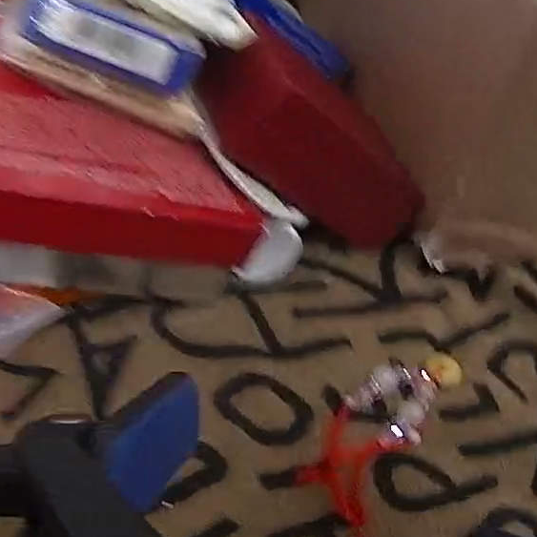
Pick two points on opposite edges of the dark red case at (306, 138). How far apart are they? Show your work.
Actual size ≈ 9.9 cm
Endpoints: (214, 56), (406, 228)
Size in the image = √((406 - 214)² + (228 - 56)²) = 258 px
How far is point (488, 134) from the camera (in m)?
0.239
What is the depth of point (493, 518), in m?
0.195
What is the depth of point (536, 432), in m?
0.226
